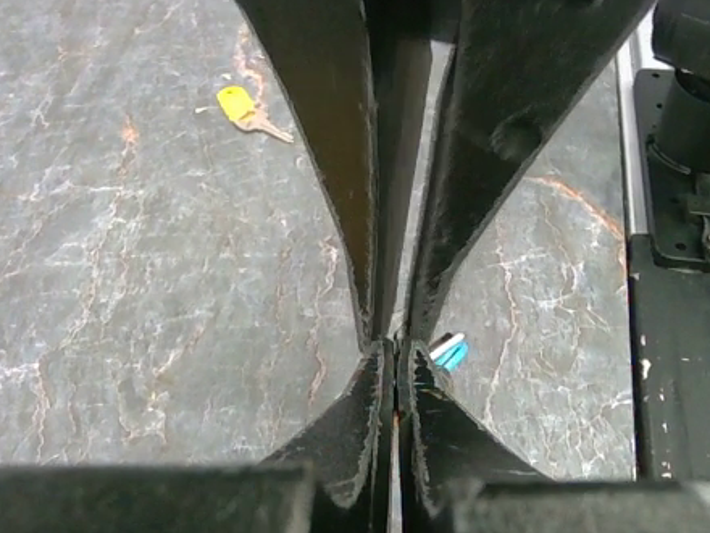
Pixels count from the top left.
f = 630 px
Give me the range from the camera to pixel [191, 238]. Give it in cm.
42.2 centimeters
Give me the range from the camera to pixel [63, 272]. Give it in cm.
41.3 centimeters
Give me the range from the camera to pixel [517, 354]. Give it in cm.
34.0 centimeters
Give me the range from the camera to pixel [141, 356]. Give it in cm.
36.5 centimeters
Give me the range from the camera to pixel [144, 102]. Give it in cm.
52.6 centimeters
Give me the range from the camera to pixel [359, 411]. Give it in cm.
10.3 centimeters
